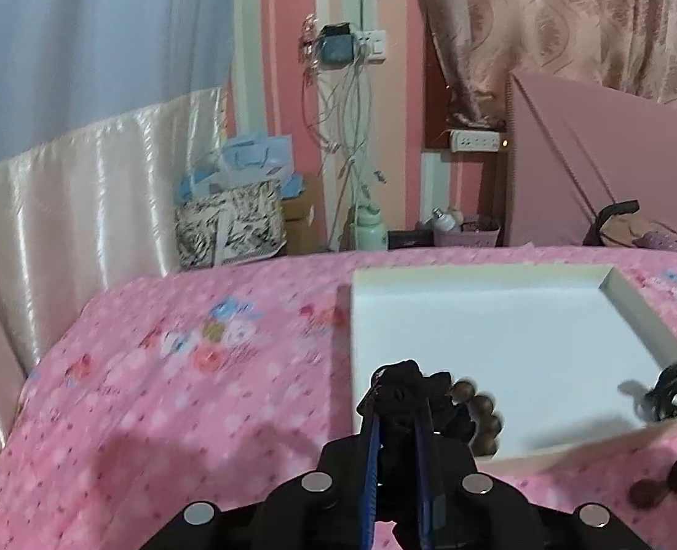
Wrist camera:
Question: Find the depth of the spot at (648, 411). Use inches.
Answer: 9.2 in

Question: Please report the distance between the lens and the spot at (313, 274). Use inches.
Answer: 18.2 in

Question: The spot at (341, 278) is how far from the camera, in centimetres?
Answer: 45.0 cm

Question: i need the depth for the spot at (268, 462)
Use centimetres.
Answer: 24.8 cm

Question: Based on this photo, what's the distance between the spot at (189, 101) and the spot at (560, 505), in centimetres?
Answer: 107.7 cm

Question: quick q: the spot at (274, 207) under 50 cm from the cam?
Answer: no

